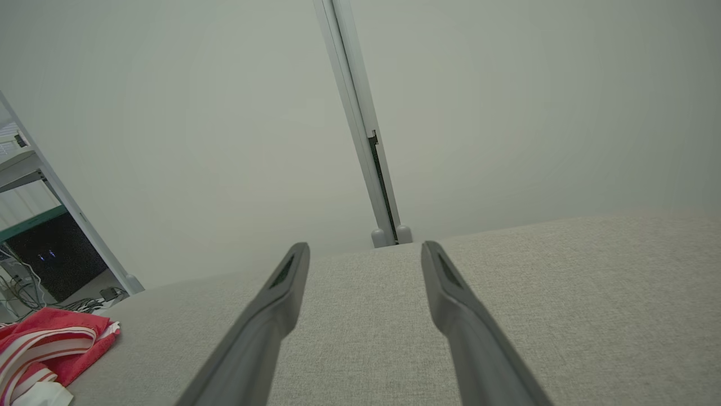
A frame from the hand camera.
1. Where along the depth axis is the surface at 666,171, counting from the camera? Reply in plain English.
Along the camera's viewing axis, the surface at 666,171 is 60 centimeters out.
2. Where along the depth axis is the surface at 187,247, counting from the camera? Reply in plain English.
Along the camera's viewing axis, the surface at 187,247 is 92 centimeters out.
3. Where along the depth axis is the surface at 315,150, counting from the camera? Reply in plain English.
Along the camera's viewing axis, the surface at 315,150 is 71 centimeters out.
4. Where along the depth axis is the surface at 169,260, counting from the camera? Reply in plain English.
Along the camera's viewing axis, the surface at 169,260 is 96 centimeters out.
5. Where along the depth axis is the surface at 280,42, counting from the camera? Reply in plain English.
Along the camera's viewing axis, the surface at 280,42 is 62 centimeters out.
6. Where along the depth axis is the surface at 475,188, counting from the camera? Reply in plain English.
Along the camera's viewing axis, the surface at 475,188 is 69 centimeters out.
